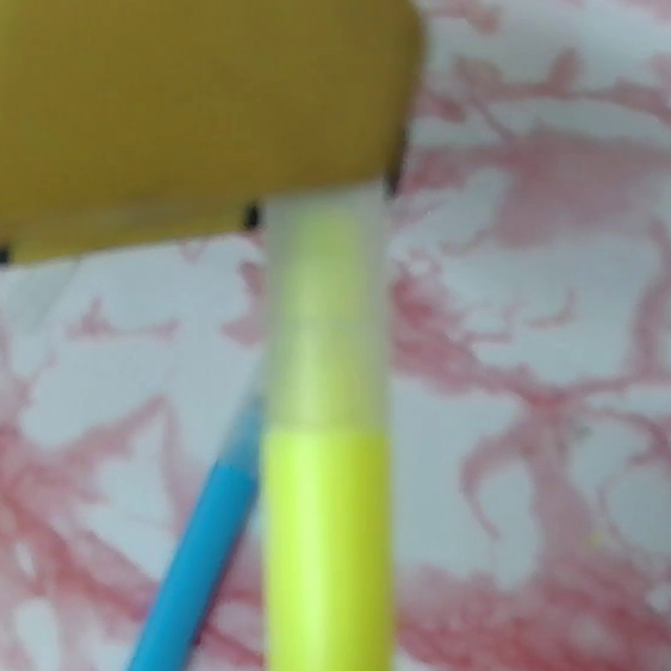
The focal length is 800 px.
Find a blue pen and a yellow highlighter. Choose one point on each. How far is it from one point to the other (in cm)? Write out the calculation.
Blue pen: pixel (227, 497), depth: about 23.5 cm
Yellow highlighter: pixel (328, 285), depth: about 8.8 cm
Gap across the image: about 4.6 cm
Depth gap = 23.5 - 8.8 = 14.7 cm
Straight-line distance = sqrt(gap across the image^2 + depth gap^2) = sqrt(4.6^2 + 14.7^2) = 15.4 cm
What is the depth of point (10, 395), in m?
0.292
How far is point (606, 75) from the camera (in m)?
0.267
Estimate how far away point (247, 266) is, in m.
0.279
